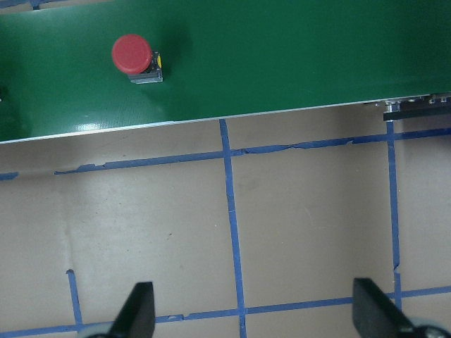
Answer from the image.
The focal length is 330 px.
Move the end effector until it points at the red cap — how far in each direction, sideways and vertical in cm? No need to be exact. Answer in a sentence.
Getting the TCP in line with the red cap takes 11 cm left and 16 cm up.
How far must you still advance to be level with the red cap in cm? No need to be exact. Answer in a sentence.
Along the gripper's pointing direction, the red cap lies ahead of the fingertips by 19 cm.
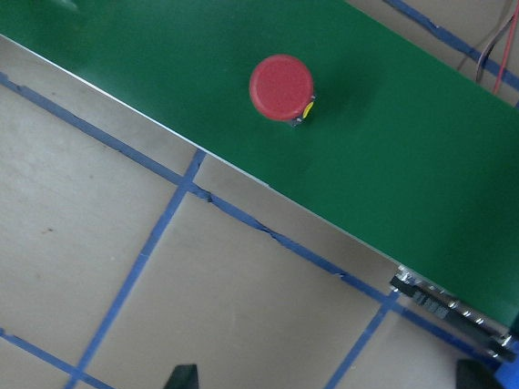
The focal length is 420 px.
Move the end effector until it points at the red button — how far in each direction, sideways and vertical in cm? No need to be exact. Answer in a sentence.
Getting the TCP in line with the red button takes 2 cm left and 13 cm up.
How far must you still advance to be level with the red button in cm? No need to be exact. Answer in a sentence.
Along the gripper's pointing direction, the red button lies ahead of the fingertips by 12 cm.
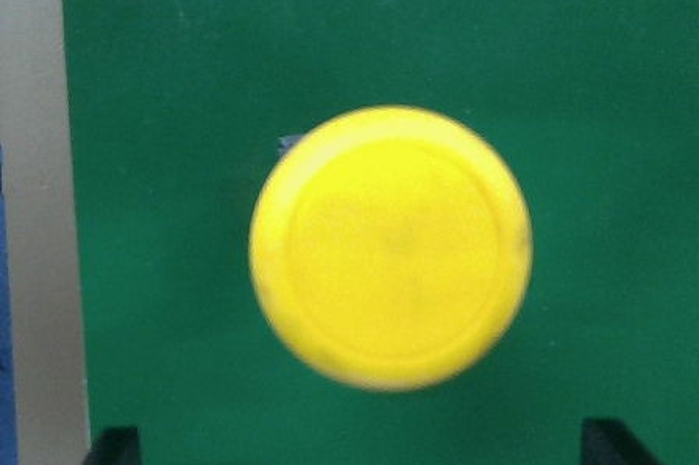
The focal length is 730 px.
Move the end effector until it points at the yellow button — how far in each direction, sideways and vertical in cm? No need to be exact. Answer in a sentence.
Getting the TCP in line with the yellow button takes 0 cm right and 5 cm up.
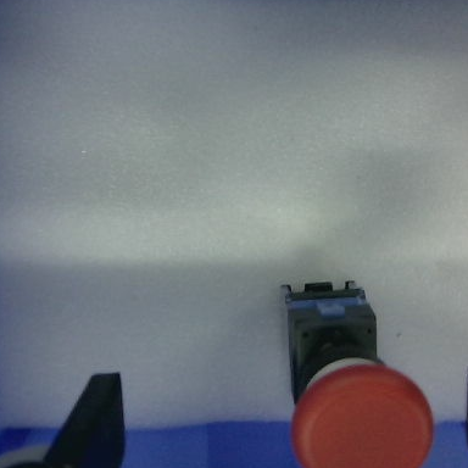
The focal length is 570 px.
Move the end effector until it points at the red cap — how far in each direction, sideways and vertical in cm? No need to be exact. Answer in a sentence.
Getting the TCP in line with the red cap takes 2 cm right and 1 cm down.
